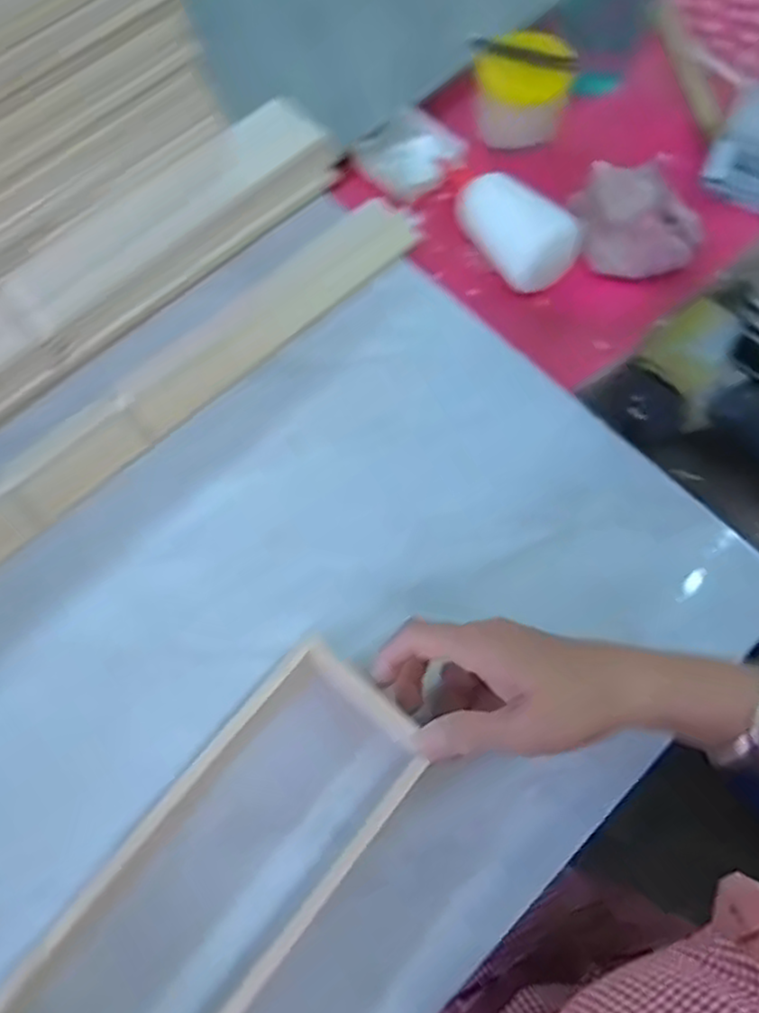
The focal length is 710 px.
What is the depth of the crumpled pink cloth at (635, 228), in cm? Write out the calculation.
Edge pixels: (575, 217), (699, 218)
Physical size ~ 10.5 cm
Size in the image = sqrt((699 - 575)**2 + (218 - 217)**2) = 124 px
Distance from the camera = focal length * physical size / size in the image = 710 * 10.5 / 124 = 60.1 cm
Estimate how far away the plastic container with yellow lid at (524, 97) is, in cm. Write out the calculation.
Edge pixels: (523, 30), (523, 150)
Physical size ~ 10.6 cm
Size in the image = 150 - 30 = 120 px
Distance from the camera = focal length * physical size / size in the image = 710 * 10.6 / 120 = 62.7 cm
